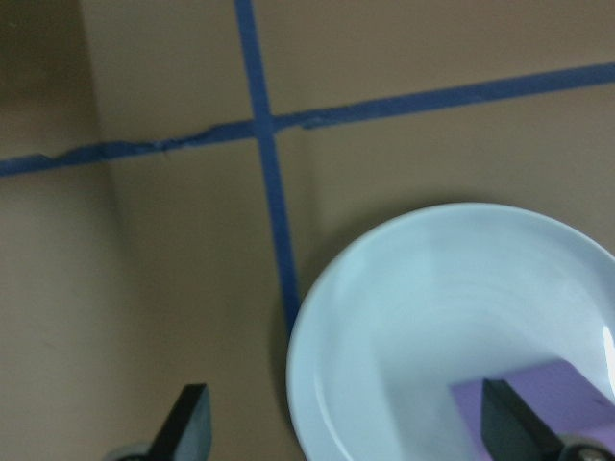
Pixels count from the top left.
Q: How far into the scene is point (76, 298), counting from the camera? Report lengths in centimeters.
A: approximately 27.7 centimeters
Q: How far into the scene is the pale blue plate at (423, 317), counting from the camera? Report lengths in centimeters.
A: approximately 24.3 centimeters
Q: How far into the scene is point (84, 348), counting from the camera? Report lengths in centimeters.
A: approximately 28.0 centimeters
Q: How far into the scene is point (298, 326), counting from the camera? Report lengths in centimeters.
A: approximately 24.3 centimeters
Q: How far into the scene is point (209, 368), counting from the camera? Report lengths in centimeters.
A: approximately 26.8 centimeters
Q: How far into the scene is point (208, 104), counting from the camera? Report lengths in centimeters.
A: approximately 25.3 centimeters
